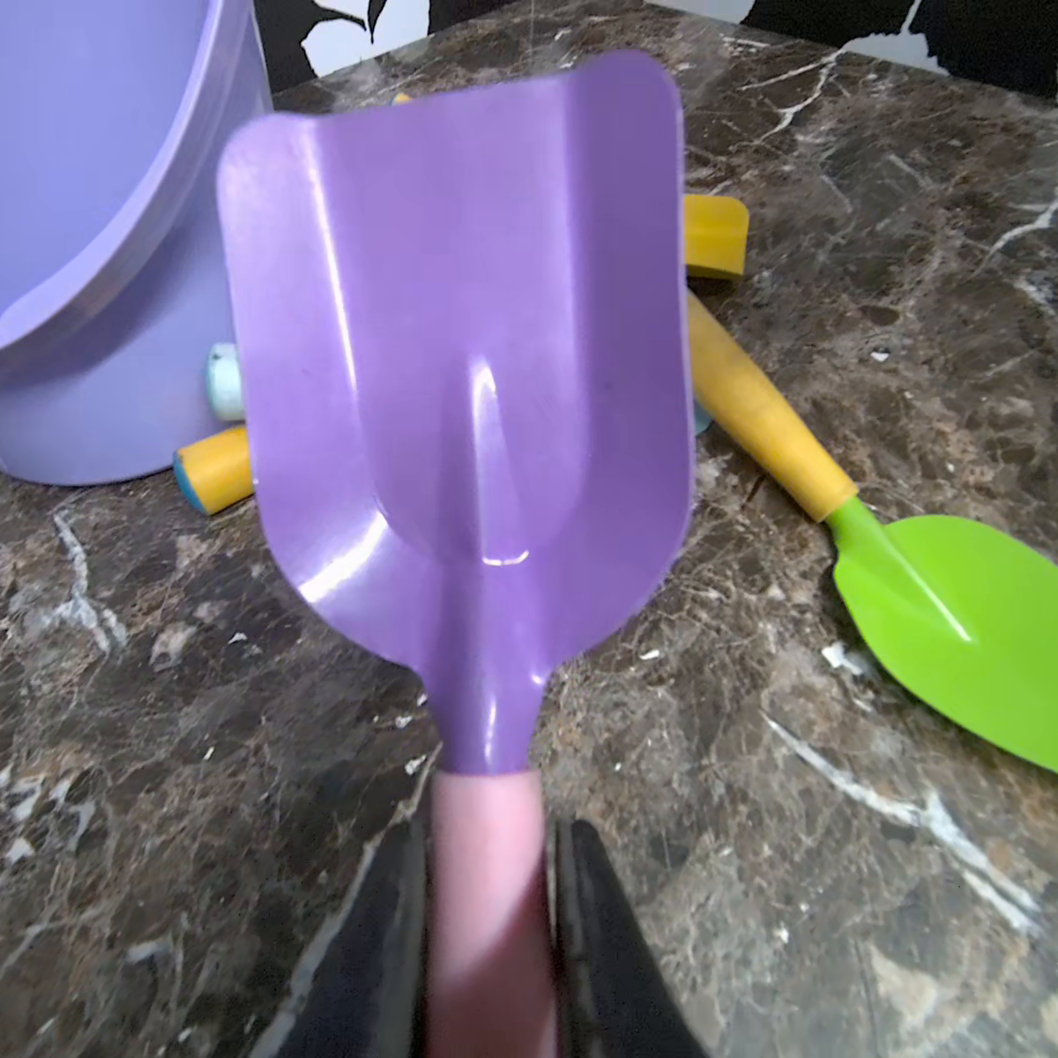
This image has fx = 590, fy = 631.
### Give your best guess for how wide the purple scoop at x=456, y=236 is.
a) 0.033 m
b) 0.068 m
b

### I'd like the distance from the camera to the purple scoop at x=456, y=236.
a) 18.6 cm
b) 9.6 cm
b

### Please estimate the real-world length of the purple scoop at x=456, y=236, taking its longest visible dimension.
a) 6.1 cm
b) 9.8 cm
b

